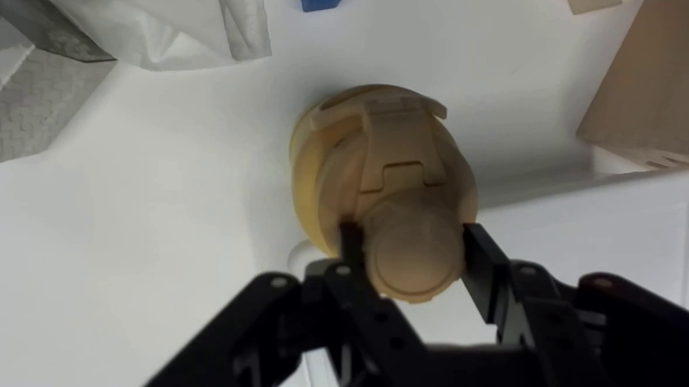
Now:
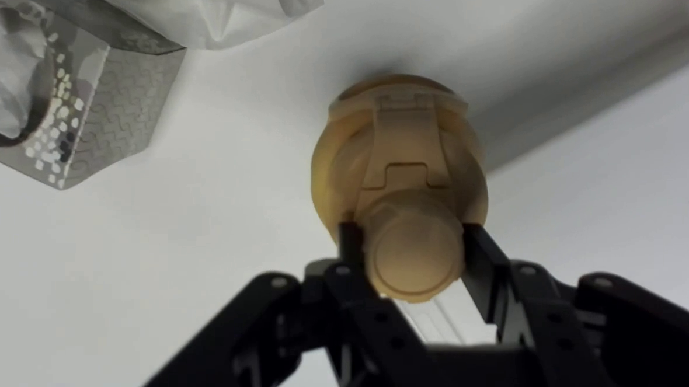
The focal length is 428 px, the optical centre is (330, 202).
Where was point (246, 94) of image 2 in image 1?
[172, 121]
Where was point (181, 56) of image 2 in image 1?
[110, 67]
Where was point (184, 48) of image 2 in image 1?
[115, 60]
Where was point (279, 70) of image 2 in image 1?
[212, 106]
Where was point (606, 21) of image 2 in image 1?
[507, 135]
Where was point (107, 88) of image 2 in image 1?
[19, 86]
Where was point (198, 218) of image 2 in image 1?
[88, 237]
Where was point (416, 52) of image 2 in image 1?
hidden
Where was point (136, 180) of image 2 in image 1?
[22, 183]
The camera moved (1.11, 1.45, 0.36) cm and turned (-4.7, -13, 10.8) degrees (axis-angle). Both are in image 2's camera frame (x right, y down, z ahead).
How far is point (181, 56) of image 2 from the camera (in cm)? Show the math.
Same point in image 1: (110, 67)
Lens distortion: small
Corrected for the turn = (110, 67) rotated by (4.7, 13, -10.8) degrees = (195, 74)
Shift in y = 74 - 56 = 18 px
Pixels from centre = 74 - 202 = -128 px
Depth = (focal length * move down - pixels from centre * move ahead) / shift = (428 * 1.45 - (-128) * 0.36) / 18 = (620.6 - (-46.08)) / 18 = 666.68 / 18 = 37.0 cm
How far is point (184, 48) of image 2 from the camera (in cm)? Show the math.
Same point in image 1: (115, 60)
Lens distortion: small
Corrected for the turn = (115, 60) rotated by (4.7, 13, -10.8) degrees = (198, 66)
Shift in y = 66 - 48 = 18 px
Pixels from centre = 66 - 202 = -136 px
Depth = (focal length * move down - pixels from centre * move ahead) / shift = (428 * 1.45 - (-136) * 0.36) / 18 = (620.6 - (-48.96)) / 18 = 669.56 / 18 = 37.2 cm
